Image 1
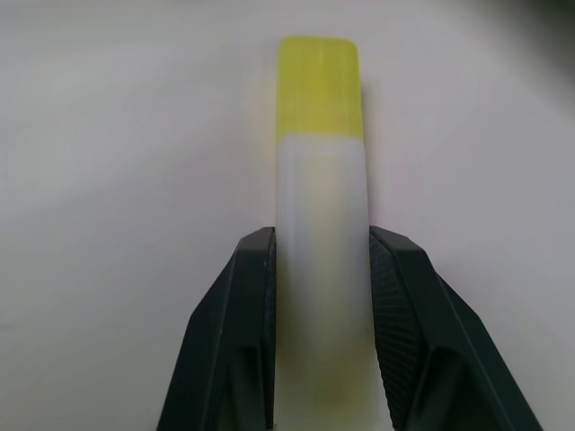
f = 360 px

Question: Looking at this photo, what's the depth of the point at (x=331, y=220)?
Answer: 88 millimeters.

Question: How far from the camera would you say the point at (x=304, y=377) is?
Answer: 78 millimeters.

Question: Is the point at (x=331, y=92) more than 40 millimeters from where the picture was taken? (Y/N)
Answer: Y.

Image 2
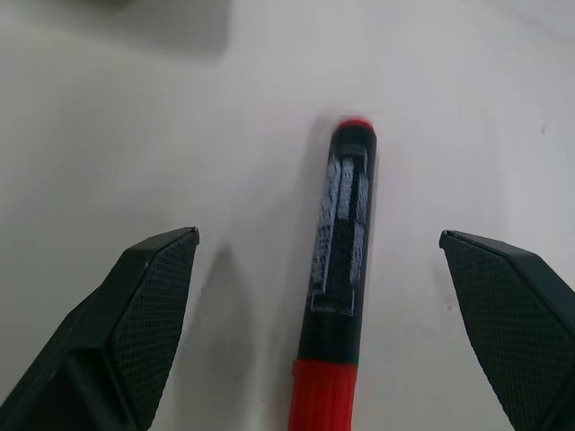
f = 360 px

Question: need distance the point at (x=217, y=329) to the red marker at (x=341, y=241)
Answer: 47 millimeters.

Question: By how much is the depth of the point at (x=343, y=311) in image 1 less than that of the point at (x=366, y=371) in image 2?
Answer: 29 millimeters.

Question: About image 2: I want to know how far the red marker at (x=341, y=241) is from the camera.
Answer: 113 millimeters.

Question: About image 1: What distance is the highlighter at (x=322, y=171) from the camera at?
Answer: 92 millimeters.

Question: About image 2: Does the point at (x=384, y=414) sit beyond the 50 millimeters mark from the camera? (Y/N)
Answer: Y.

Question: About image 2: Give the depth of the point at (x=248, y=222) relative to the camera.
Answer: 126 millimeters.

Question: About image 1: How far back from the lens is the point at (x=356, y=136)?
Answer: 96 millimeters.

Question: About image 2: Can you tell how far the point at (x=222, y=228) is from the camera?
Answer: 122 millimeters.

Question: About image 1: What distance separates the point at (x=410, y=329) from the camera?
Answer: 63 millimeters.

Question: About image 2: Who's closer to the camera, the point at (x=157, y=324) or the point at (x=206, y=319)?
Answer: The point at (x=157, y=324).

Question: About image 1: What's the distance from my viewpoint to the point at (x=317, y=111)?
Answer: 97 millimeters.

